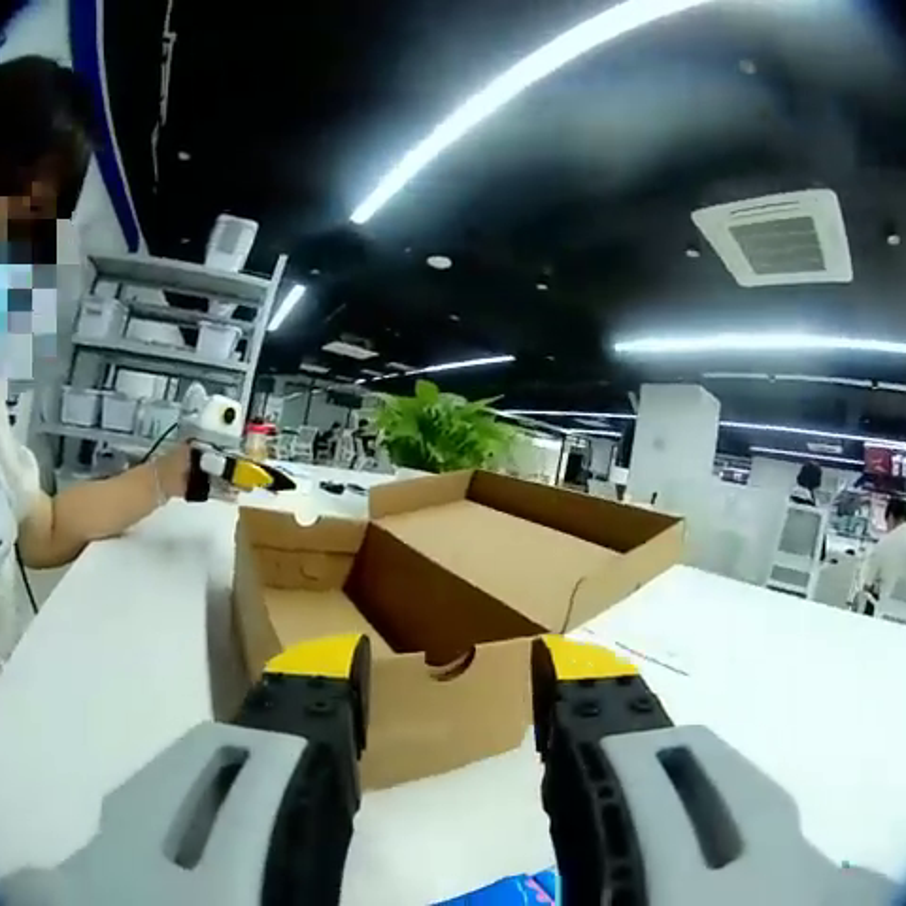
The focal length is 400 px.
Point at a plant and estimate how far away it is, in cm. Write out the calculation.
Position in the image: (435, 433)
Edge pixels: (376, 413), (507, 449)
Size in pixels = sqrt((507 - 376)^2 + (449 - 413)^2) = 136 px
Actual size ≈ 32.3 cm
Depth = focal length * actual size / size in pixels = 400 * 32.3 / 136 = 95.0 cm
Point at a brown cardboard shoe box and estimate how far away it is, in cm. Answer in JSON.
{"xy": [469, 565], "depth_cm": 33.1}
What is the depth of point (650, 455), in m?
4.773
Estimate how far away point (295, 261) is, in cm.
365.4
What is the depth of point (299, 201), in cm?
258.1
